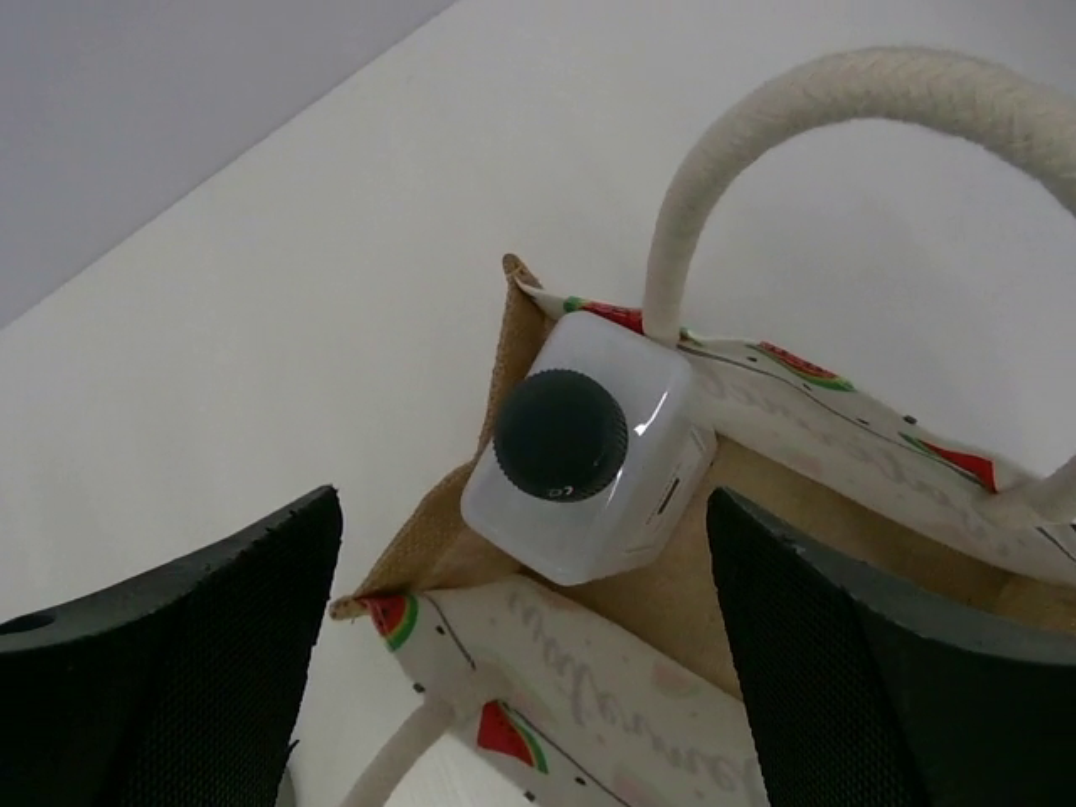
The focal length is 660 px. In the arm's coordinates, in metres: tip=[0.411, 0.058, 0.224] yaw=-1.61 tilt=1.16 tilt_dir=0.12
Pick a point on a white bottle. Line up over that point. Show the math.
White bottle: pixel (592, 466)
Going straight down, the gripper lands at: (569, 515)
Gap right in the picture ≈ 0.011 m
Gap up in the picture ≈ 0.011 m
Picture right, in the arm's axes = (cos(yaw), sin(yaw)) = (cos(-1.61), sin(-1.61)) = (-0.039, -0.999)
Picture up, in the arm's axes = (-sin(yaw), cos(yaw)) = (0.999, -0.039)
Move = gap right · picture right + gap up · picture up = 0.011 · (-0.039, -0.999) + 0.011 · (0.999, -0.039) = (0.011, -0.011) m
Target = tip + move = (0.411, 0.058) + (0.011, -0.011) = (0.422, 0.047) m
Length of the move = √(0.011² + (-0.011)²) = 0.016 m
Already lined up (within 0.02 m)? 0.016 < 0.02, so yes
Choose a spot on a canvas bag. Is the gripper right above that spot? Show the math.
Canvas bag: pixel (938, 511)
Going straight down, the gripper lands at: (569, 515)
Gap right in the picture ≈ 0.115 m
Gap up in the picture ≈ 0.008 m
Picture right, in the arm's axes = (cos(yaw), sin(yaw)) = (cos(-1.61), sin(-1.61)) = (-0.039, -0.999)
Picture up, in the arm's axes = (-sin(yaw), cos(yaw)) = (0.999, -0.039)
Move = gap right · picture right + gap up · picture up = 0.115 · (-0.039, -0.999) + 0.008 · (0.999, -0.039) = (0.004, -0.115) m
Target = tip + move = (0.411, 0.058) + (0.004, -0.115) = (0.415, -0.057) m
Length of the move = √(0.004² + (-0.115)²) = 0.115 m
Lined up (within 0.02 m)? 0.115 ≥ 0.02, so no
